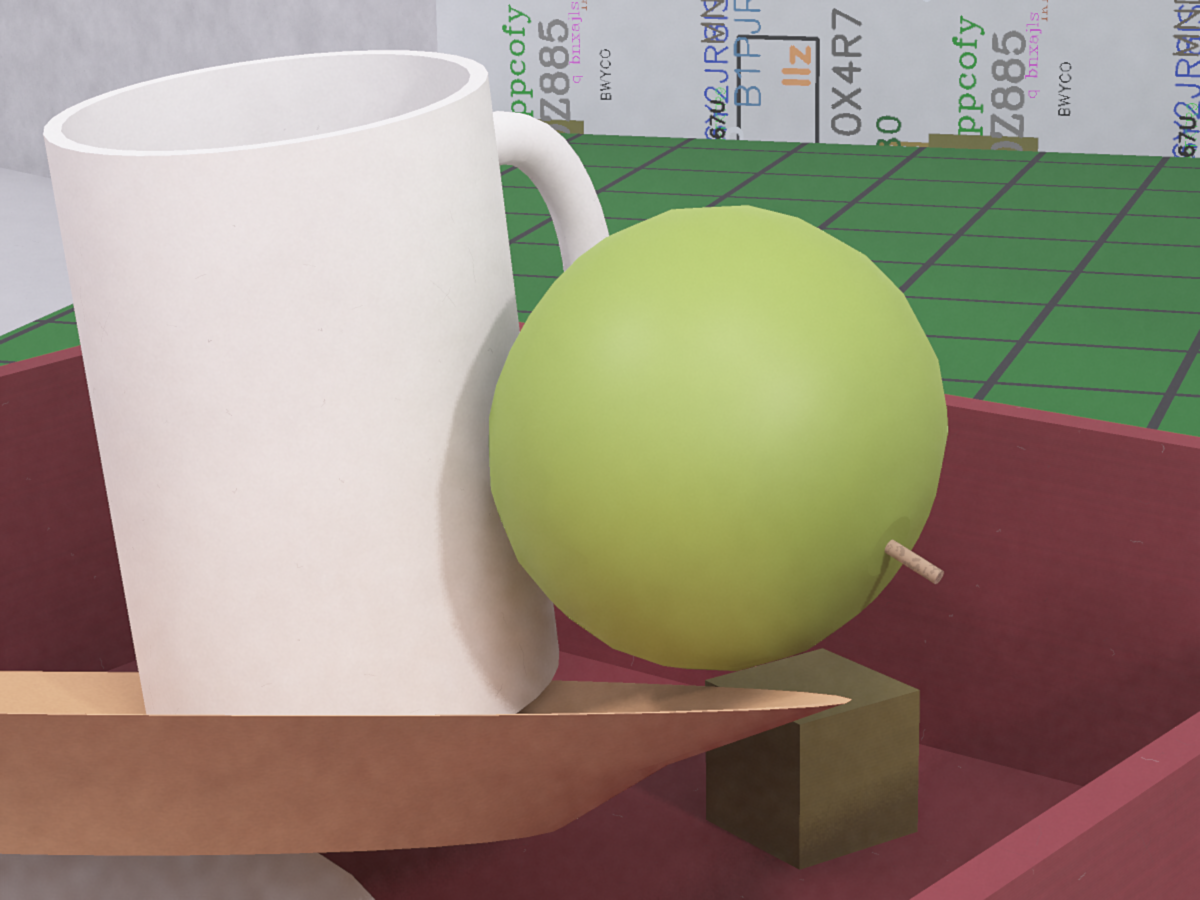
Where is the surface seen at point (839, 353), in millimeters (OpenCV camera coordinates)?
(38, -15, 444)

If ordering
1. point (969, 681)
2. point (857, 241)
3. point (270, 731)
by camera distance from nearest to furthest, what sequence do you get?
point (270, 731) < point (969, 681) < point (857, 241)

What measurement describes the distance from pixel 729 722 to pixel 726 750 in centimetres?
14.7

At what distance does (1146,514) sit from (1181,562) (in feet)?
0.036

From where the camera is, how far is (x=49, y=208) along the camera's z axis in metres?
4.923

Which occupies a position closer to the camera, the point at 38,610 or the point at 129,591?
the point at 129,591

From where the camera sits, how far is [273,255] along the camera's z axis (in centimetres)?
45.4

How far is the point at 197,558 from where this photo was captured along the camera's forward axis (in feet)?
1.564

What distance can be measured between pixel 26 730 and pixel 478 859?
0.197 m

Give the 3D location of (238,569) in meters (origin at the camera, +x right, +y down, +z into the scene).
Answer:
(-0.061, 0.020, 0.474)

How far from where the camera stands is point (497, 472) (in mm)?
464

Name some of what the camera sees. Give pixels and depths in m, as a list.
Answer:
- mug (310, 377): 0.462 m

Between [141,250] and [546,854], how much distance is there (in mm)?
139

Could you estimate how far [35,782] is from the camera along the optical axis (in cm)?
34.8

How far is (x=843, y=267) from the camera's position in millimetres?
457

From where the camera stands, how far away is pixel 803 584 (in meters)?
0.449

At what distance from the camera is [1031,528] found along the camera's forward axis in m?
0.537

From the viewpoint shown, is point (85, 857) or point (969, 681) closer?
point (85, 857)
